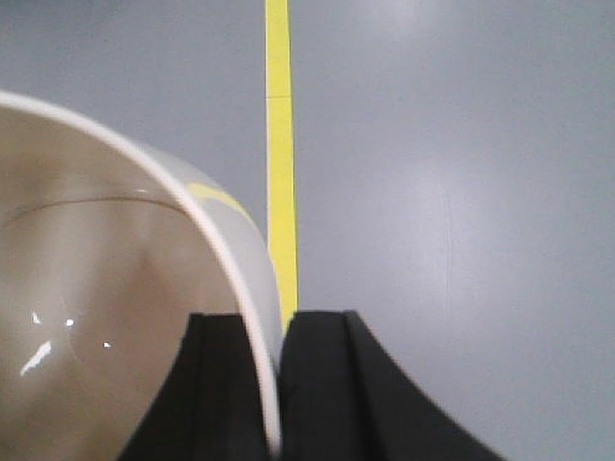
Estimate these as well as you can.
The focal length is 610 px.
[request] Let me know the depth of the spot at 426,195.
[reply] 123.3 cm
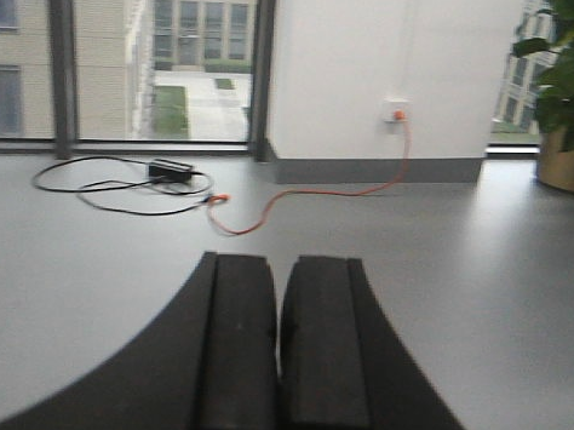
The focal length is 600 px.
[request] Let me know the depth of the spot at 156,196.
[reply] 223.4 cm
